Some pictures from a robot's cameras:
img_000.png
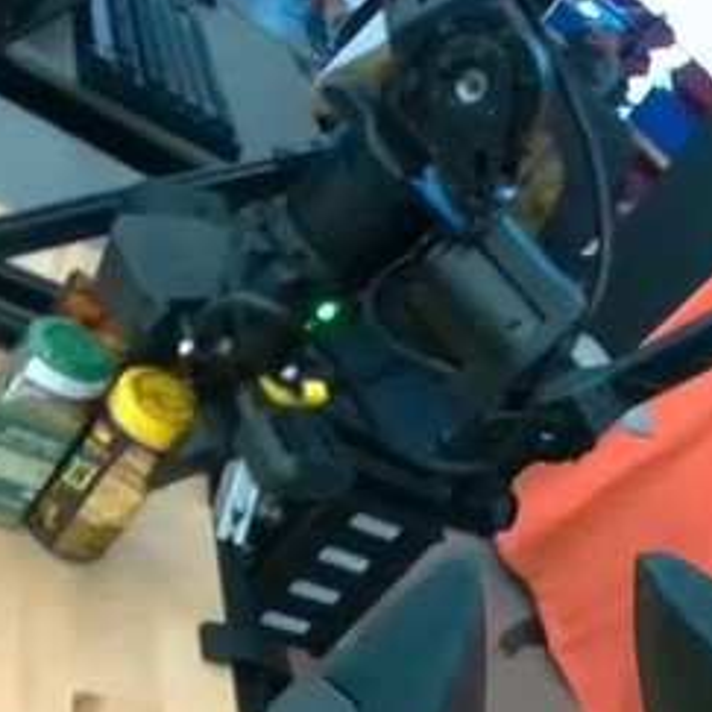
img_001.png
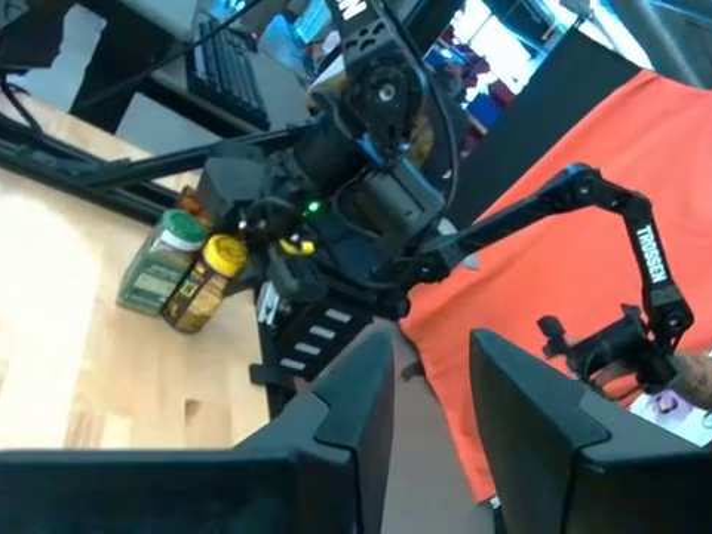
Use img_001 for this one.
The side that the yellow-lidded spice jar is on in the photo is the left.
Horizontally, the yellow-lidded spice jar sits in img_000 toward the left.
